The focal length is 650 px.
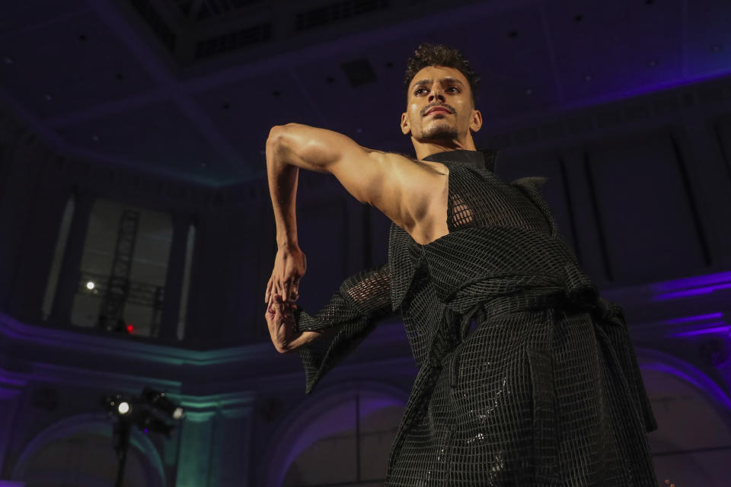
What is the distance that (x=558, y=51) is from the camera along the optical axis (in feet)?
32.5

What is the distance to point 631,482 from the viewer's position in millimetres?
1040

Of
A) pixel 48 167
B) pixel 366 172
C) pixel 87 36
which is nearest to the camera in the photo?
pixel 366 172

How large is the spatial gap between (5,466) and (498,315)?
10.2 meters

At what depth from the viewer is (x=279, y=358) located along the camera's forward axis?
1096 cm

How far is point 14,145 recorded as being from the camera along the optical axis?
36.0 feet

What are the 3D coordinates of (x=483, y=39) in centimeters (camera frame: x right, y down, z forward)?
(175, -303, 957)

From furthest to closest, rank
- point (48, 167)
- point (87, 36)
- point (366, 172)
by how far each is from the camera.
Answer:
1. point (48, 167)
2. point (87, 36)
3. point (366, 172)

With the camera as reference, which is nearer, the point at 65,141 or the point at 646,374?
the point at 646,374

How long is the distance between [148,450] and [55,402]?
5.31 feet

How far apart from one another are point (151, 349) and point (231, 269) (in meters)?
2.29

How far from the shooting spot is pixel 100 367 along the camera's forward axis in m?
10.6

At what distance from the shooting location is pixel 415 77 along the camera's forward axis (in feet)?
5.61

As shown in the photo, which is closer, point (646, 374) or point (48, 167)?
point (646, 374)

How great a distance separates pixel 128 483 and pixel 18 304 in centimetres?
418

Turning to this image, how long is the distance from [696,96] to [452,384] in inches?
446

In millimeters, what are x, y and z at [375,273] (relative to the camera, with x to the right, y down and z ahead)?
(25, 73, 1573)

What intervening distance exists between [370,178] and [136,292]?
1276 cm

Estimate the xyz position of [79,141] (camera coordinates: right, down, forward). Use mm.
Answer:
(-5246, -1865, 11859)

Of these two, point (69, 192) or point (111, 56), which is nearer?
point (111, 56)

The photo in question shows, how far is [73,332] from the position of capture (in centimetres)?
1055

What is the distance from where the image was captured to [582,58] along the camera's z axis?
1009 centimetres

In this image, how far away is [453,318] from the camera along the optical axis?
4.05 feet
